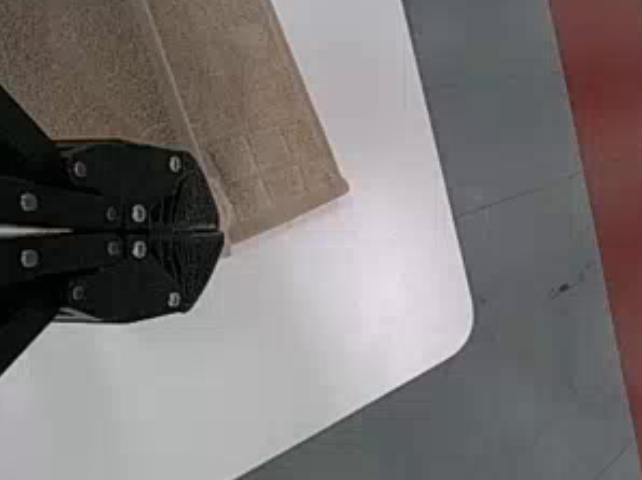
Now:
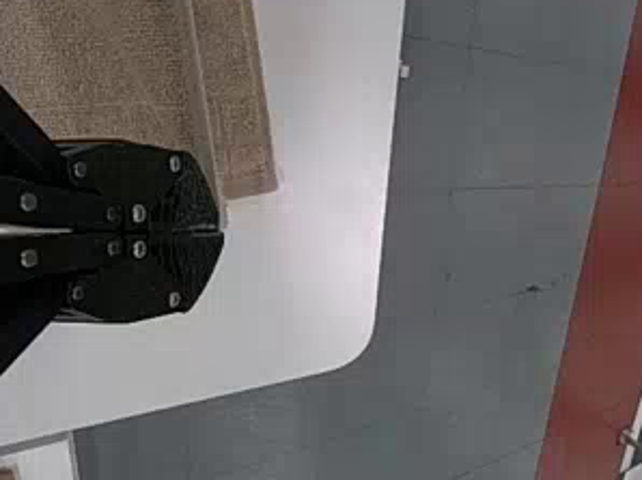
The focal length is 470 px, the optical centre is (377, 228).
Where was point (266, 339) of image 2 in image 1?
[386, 337]
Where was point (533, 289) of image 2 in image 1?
[564, 288]
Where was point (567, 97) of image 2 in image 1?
[524, 104]
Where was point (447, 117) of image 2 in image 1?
hidden
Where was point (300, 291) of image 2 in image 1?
[401, 283]
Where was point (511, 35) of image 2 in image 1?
[456, 67]
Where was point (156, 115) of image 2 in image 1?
[244, 149]
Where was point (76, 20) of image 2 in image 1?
[167, 84]
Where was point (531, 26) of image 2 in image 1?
[469, 55]
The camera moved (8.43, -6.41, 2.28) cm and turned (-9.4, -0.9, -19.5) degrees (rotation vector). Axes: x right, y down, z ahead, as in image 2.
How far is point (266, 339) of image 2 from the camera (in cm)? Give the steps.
Match in image 1: (386, 337)
Lens distortion: small
Corrected for the turn = (386, 337) rotated by (9.4, 0.9, 19.5) degrees = (370, 258)
Shift in x = 370 − 266 = 104 px
Pixels from centre = 370 − 377 = -7 px
Depth = (focal length × move right − pixels from centre × move ahead) / shift = (470 × 8.43 − (-7) × 2.28) / 104 = (3962.1 − (-15.96)) / 104 = 3978.06 / 104 = 38.3 cm
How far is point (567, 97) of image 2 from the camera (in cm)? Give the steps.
Match in image 1: (524, 104)
Lens distortion: small
Corrected for the turn = (524, 104) rotated by (9.4, 0.9, 19.5) degrees = (588, 80)
Shift in x = 588 − 567 = 21 px
Pixels from centre = 588 − 377 = 211 px
Depth = (focal length × move right − pixels from centre × move ahead) / shift = (470 × 8.43 − 211 × 2.28) / 21 = (3962.1 − 481.08) / 21 = 3481.02 / 21 = 165.8 cm
